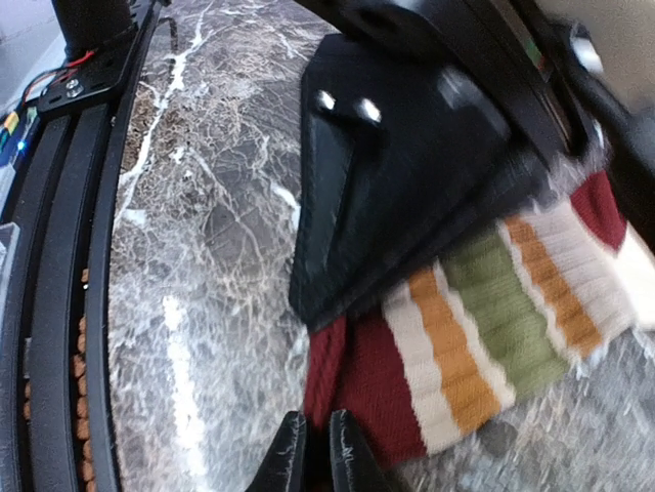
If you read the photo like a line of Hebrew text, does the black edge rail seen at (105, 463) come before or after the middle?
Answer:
After
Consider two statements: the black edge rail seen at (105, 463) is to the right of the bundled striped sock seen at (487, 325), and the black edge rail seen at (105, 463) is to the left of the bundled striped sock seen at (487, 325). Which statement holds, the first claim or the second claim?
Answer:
The second claim
